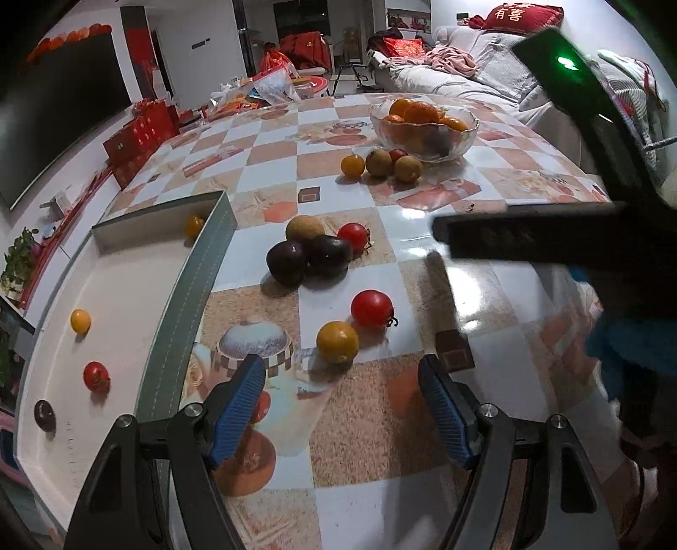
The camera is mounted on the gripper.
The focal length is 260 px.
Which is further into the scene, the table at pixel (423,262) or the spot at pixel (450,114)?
the spot at pixel (450,114)
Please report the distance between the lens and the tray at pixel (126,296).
about 0.170 m
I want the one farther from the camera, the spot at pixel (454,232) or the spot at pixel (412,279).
the spot at pixel (412,279)
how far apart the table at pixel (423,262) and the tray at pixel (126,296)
about 0.242 m
